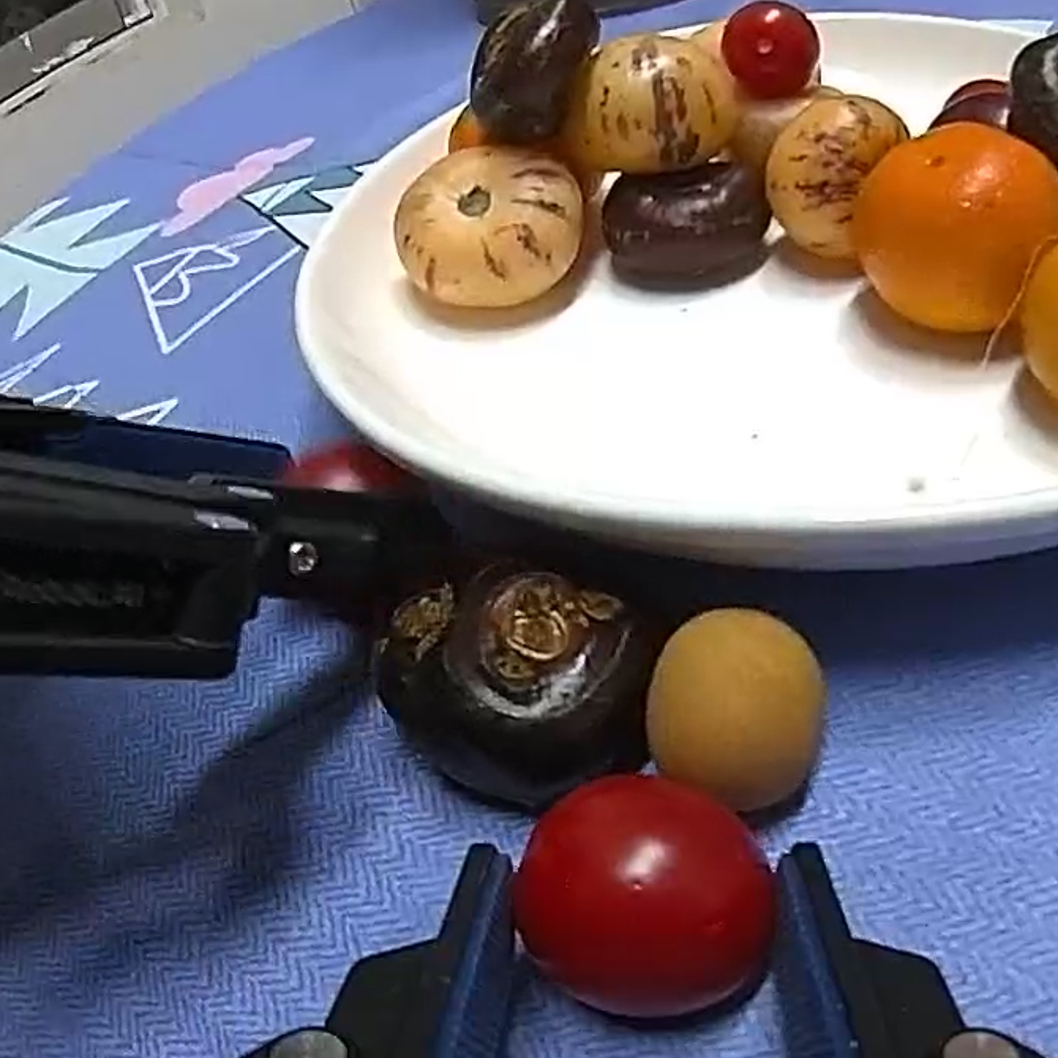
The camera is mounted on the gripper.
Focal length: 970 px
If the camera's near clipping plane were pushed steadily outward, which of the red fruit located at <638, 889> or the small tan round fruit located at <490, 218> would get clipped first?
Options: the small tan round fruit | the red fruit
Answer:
the red fruit
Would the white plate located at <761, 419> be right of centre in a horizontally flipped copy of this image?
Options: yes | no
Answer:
no
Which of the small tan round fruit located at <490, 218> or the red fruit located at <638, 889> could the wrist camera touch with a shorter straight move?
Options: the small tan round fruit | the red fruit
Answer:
the red fruit
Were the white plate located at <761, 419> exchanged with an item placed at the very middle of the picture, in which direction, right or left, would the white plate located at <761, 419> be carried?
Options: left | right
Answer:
left
